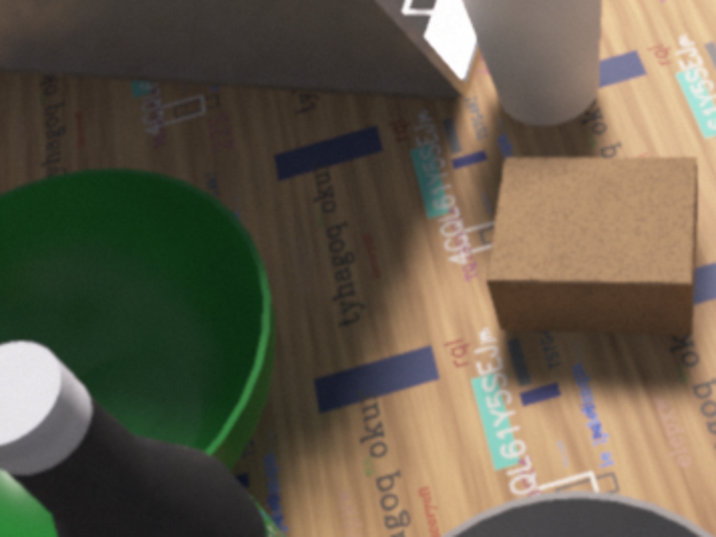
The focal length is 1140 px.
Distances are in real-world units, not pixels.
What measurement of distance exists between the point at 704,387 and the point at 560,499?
0.339 feet

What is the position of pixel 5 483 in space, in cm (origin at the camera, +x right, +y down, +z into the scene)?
(-16.5, 10.2, 55.7)

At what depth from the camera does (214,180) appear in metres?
0.651

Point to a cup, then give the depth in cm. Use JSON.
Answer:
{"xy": [538, 15], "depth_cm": 53.9}

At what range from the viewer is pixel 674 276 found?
0.488 metres

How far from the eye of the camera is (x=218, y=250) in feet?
1.826

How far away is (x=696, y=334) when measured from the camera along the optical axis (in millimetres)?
518

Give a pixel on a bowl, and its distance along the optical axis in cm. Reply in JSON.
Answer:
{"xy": [75, 290], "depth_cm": 59.5}

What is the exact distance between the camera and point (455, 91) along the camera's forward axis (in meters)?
0.623

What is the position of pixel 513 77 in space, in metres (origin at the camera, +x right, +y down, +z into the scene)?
(0.080, -0.098, 0.585)

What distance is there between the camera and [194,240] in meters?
0.566

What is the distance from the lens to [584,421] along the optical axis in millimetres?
508

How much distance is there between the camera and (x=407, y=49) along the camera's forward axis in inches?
22.08
